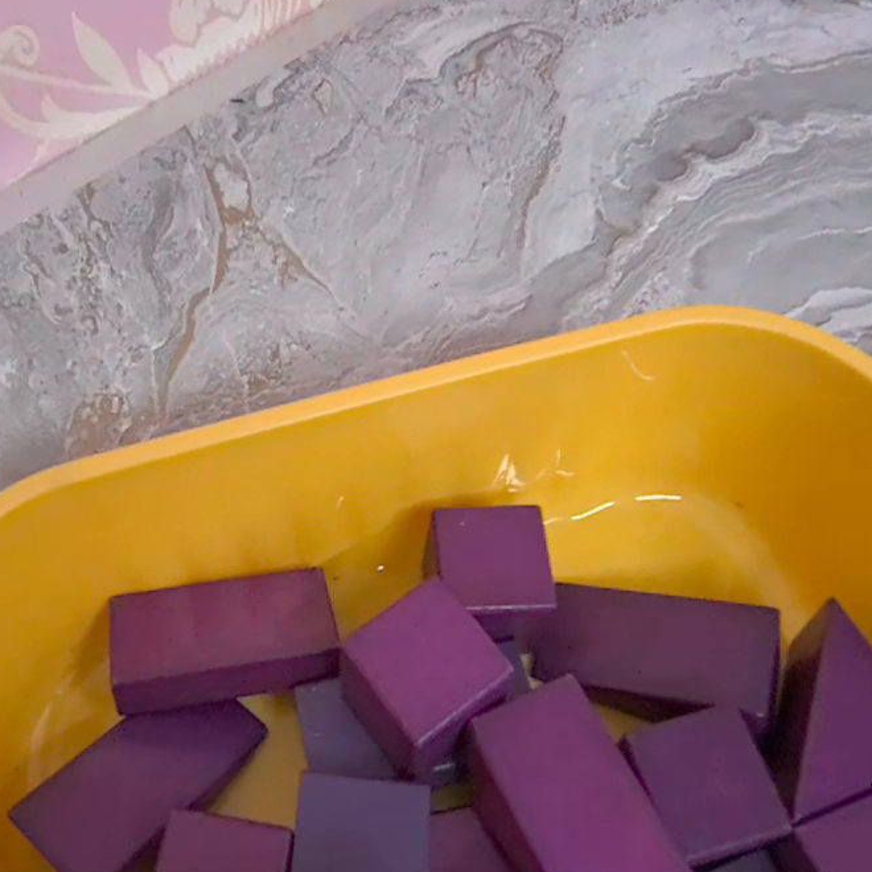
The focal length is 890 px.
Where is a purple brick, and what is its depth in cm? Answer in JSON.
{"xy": [558, 798], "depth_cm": 19.6}
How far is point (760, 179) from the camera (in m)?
0.333
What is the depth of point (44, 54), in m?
0.340
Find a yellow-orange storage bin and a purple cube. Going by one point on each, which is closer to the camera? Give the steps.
Yellow-orange storage bin: at (726, 456), depth ~ 25.1 cm
Purple cube: at (161, 765), depth ~ 22.6 cm
Comparison: 22.6 < 25.1
Closer: purple cube
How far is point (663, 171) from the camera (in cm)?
33.6
